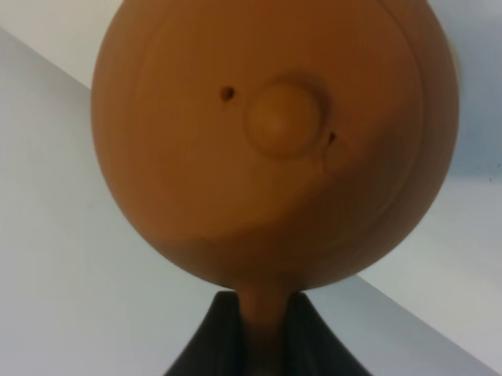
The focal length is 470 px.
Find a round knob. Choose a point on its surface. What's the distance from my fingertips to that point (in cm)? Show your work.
Where the fingertips would meet: pixel (267, 305), depth ~ 12.4 cm
Round knob: pixel (285, 113), depth ~ 8.8 cm
Ahead = object depth - fingertip depth = 8.8 - 12.4 = -3.6 cm
Right of the fingertips ~ 0.2 cm
Down from the fingertips ~ -4.4 cm
Straight-line distance = sqrt(ahead**2 + right**2 + down**2) = sqrt((-3.6)**2 + 0.2**2 + (-4.4)**2) = 5.7 cm
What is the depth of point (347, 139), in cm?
9.2
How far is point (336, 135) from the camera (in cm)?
9.1
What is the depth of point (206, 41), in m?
0.09
